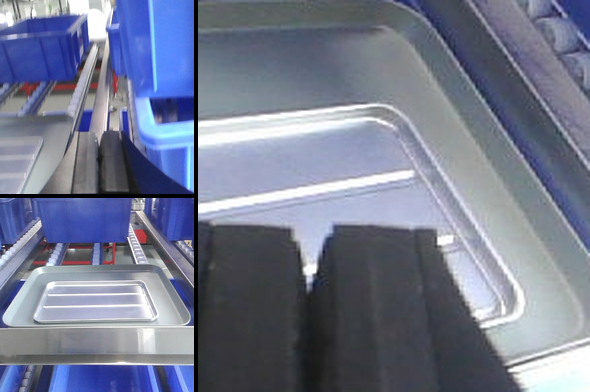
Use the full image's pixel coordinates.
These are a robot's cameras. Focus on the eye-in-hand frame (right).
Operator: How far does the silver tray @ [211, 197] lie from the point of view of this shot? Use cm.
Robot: 46.1cm, roughly.
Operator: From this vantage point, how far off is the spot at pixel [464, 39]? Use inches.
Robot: I'd estimate 24.8in.
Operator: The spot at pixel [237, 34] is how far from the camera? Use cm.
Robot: The camera is 55.4cm from the spot at pixel [237, 34].
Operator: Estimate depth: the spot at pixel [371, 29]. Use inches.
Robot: The depth is 24.2in.
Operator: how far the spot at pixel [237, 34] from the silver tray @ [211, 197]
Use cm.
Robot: I get 13.2cm.
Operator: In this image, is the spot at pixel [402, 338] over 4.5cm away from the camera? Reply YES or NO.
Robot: YES
